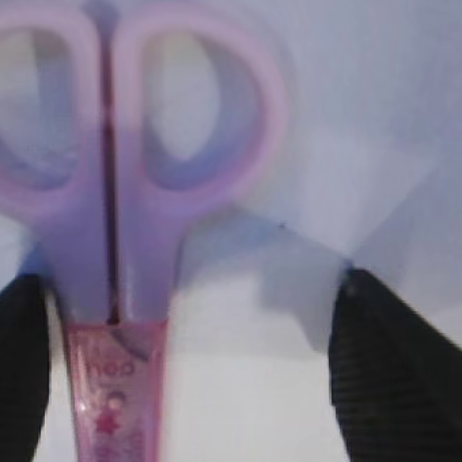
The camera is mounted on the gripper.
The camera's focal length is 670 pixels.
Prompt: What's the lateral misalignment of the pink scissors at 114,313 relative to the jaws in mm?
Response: left 12

